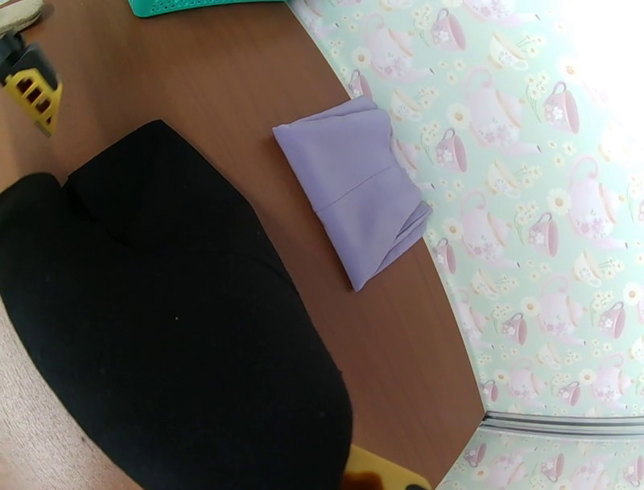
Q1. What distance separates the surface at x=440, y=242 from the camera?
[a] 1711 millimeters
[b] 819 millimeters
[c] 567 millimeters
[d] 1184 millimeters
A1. [c] 567 millimeters

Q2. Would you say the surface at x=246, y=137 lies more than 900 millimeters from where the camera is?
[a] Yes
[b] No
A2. [b] No

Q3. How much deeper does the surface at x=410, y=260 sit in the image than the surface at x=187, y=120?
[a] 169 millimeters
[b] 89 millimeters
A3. [a] 169 millimeters

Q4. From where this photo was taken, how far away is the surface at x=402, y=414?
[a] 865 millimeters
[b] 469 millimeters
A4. [b] 469 millimeters

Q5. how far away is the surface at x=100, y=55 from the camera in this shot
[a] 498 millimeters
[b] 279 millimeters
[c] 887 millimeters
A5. [b] 279 millimeters

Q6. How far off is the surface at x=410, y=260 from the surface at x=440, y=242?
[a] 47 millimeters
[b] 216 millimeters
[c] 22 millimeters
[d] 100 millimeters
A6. [d] 100 millimeters

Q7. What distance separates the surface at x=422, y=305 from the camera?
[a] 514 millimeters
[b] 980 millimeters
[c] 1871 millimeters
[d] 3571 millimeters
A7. [a] 514 millimeters

